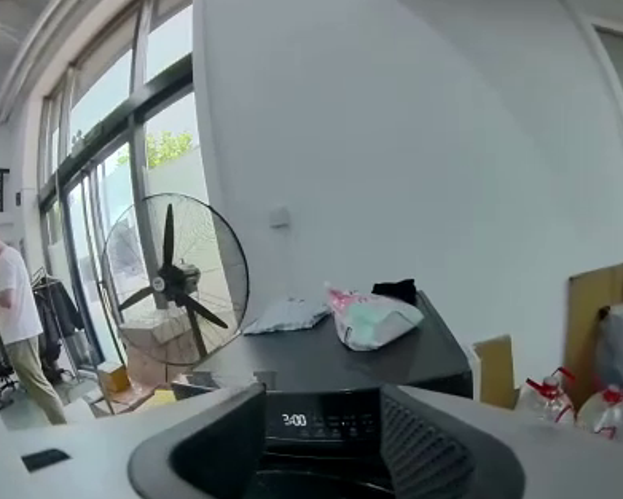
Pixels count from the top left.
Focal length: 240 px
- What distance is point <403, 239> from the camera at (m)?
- 1.136 meters
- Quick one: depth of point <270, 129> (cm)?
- 128.0 centimeters
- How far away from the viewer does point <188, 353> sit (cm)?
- 152.3 centimeters
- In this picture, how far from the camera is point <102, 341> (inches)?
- 101.3 inches
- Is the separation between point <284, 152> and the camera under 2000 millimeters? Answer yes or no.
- Yes
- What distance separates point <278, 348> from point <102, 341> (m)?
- 3.532 meters
